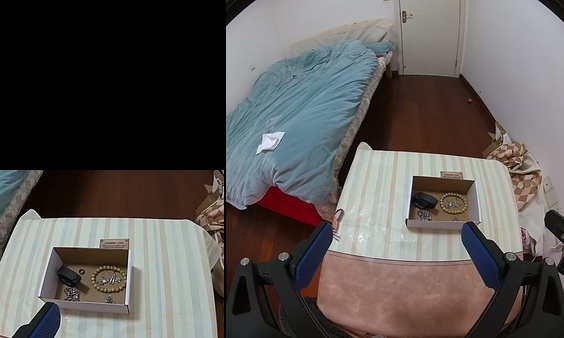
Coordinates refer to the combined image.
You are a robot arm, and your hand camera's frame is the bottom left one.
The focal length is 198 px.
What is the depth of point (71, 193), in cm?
126.2
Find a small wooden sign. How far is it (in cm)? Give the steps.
Pixel: (114, 243)
Endpoints: (99, 242), (129, 244)
Apparent size = √((129 − 99)² + (244 − 242)²) = 30 px
True size ≈ 7.5 cm
Distance = focal length × true size / apparent size = 198 × 7.5 / 30 = 49.5 cm
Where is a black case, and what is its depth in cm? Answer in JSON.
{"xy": [69, 277], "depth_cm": 38.8}
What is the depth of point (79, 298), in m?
0.418
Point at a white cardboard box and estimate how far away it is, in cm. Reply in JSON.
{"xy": [85, 306], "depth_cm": 36.7}
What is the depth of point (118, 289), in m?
0.425
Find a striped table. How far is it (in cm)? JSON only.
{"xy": [168, 286], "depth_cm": 43.7}
